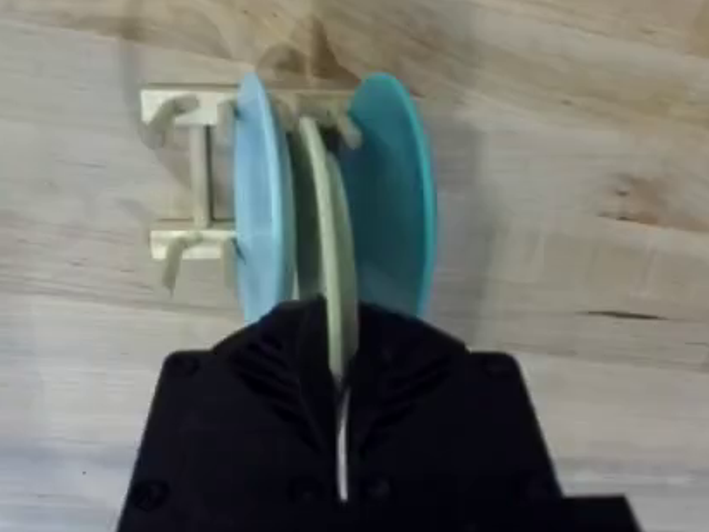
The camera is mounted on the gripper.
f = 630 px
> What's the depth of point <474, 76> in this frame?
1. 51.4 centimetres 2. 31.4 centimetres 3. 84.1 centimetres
2
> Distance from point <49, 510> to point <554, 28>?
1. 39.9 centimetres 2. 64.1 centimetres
1
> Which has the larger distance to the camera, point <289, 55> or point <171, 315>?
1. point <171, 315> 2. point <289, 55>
1
